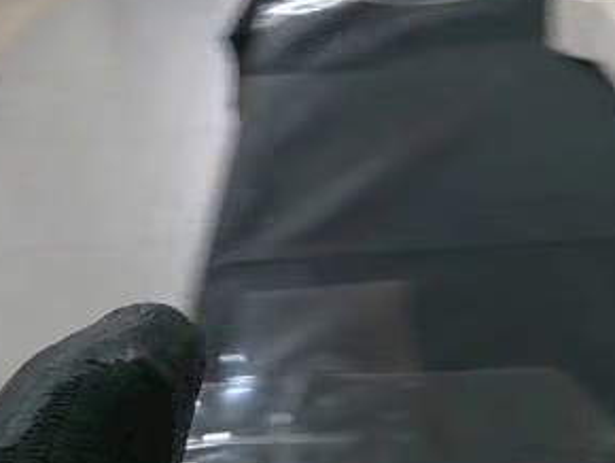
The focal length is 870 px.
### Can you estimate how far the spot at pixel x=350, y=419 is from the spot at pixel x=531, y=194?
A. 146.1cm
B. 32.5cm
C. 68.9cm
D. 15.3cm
D

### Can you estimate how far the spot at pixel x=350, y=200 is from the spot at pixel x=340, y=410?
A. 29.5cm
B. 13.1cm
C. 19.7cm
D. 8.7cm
B

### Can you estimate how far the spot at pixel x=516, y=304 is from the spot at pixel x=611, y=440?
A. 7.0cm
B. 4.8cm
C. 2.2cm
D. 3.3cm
A

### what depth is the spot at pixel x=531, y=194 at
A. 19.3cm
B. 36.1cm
B

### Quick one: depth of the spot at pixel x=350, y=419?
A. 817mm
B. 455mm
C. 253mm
C

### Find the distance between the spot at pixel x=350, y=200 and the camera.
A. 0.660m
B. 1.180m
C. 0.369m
C

